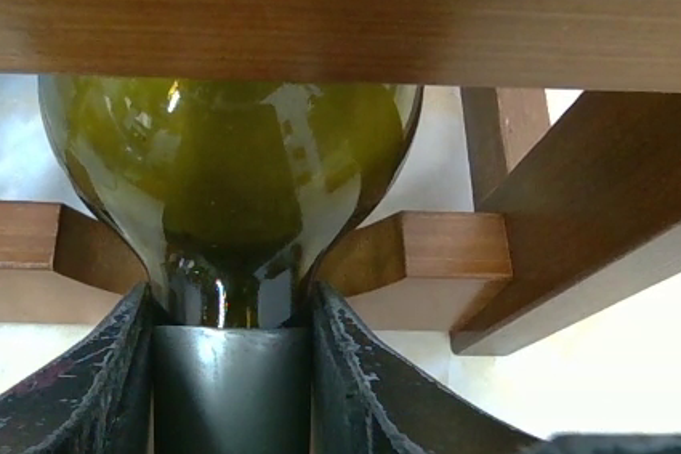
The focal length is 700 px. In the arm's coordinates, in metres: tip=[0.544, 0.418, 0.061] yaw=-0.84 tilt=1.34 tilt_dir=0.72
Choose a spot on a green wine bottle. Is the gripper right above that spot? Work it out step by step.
Green wine bottle: pixel (229, 172)
Going straight down, the gripper lands at: (238, 297)
Error right in the image ~ -0.003 m
Error up in the image ~ -0.002 m
Image right, in the arm's axes = (cos(yaw), sin(yaw)) = (cos(-0.84), sin(-0.84)) = (0.667, -0.745)
Image up, in the arm's axes = (-sin(yaw), cos(yaw)) = (0.745, 0.667)
Move = error right * image right + error up * image up = -0.003 * (0.667, -0.745) + (-0.002) * (0.745, 0.667) = (-0.003, 0.001) m
Goal = tip + move = (0.544, 0.418) + (-0.003, 0.001) = (0.541, 0.419) m
Distance to move = sqrt((-0.003)**2 + 0.001**2) = 0.003 m
Lined up (within 0.02 m)? 0.003 < 0.02, so yes
